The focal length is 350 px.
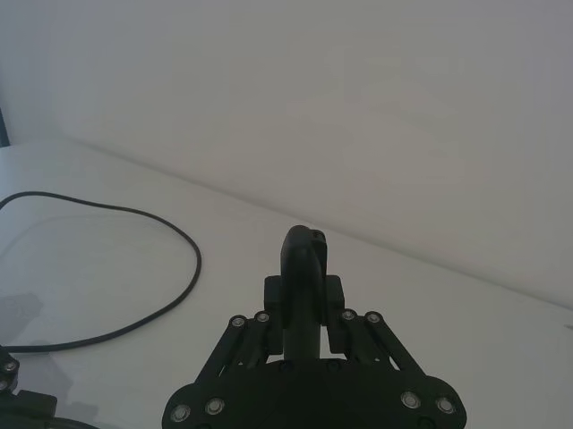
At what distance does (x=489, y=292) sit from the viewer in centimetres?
39.2

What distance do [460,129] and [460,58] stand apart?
73 millimetres

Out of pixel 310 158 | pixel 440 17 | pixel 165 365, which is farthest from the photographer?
pixel 310 158

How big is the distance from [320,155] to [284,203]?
3.96 inches

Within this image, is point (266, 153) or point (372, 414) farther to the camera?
point (266, 153)

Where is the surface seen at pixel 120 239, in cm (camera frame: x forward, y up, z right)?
(39.3, -2.8, -18.8)

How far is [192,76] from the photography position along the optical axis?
509mm

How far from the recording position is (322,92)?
1.421 ft

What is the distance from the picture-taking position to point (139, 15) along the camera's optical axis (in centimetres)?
49.9

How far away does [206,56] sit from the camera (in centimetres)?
48.2

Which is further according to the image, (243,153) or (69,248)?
(243,153)

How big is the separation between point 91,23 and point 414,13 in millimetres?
483

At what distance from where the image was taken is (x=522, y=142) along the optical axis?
1.187 ft

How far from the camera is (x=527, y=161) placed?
0.37 meters

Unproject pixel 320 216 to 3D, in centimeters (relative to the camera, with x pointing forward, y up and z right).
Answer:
(51.5, -0.3, 4.6)

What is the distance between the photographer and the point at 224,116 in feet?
1.69

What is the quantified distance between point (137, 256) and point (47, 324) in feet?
0.34
